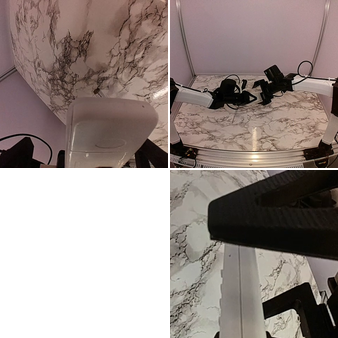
From the camera, how far is the remote control seen at column 240, row 315, in centimetres?
~6.8 cm
What's nearer the camera in this picture, point column 248, row 316 or point column 198, row 251?
point column 248, row 316
I want to know how far the remote control seen at column 240, row 315 is from point column 333, row 312. Measure in centimetres.
~9.8 cm
Which would the camera see as farther away: point column 225, row 290 or point column 333, row 312?
point column 333, row 312
In terms of distance from the camera, by what margin does point column 307, row 314 exceed point column 240, row 250, in centimetres?
~4.4 cm
